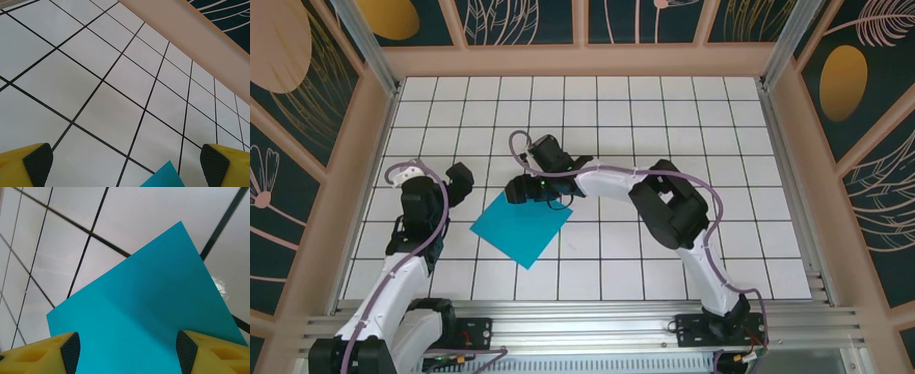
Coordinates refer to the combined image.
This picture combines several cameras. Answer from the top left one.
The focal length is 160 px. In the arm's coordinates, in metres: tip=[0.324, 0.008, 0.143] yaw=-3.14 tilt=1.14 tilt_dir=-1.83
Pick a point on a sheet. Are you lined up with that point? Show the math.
Sheet: pixel (166, 178)
Going straight down, the gripper lands at: (72, 175)
Error right in the picture ~ 0.150 m
Error up in the picture ~ 0.004 m
Picture right, in the arm's axes = (cos(yaw), sin(yaw)) = (cos(-3.14), sin(-3.14)) = (-1.000, -0.002)
Picture up, in the arm's axes = (-sin(yaw), cos(yaw)) = (0.002, -1.000)
Move = error right * picture right + error up * picture up = 0.150 * (-1.000, -0.002) + 0.004 * (0.002, -1.000) = (-0.150, -0.004) m
Target = tip + move = (0.324, 0.008) + (-0.150, -0.004) = (0.174, 0.004) m
Distance to move = sqrt((-0.150)**2 + (-0.004)**2) = 0.150 m
Lined up (within 0.02 m)? 0.150 >= 0.02, so no
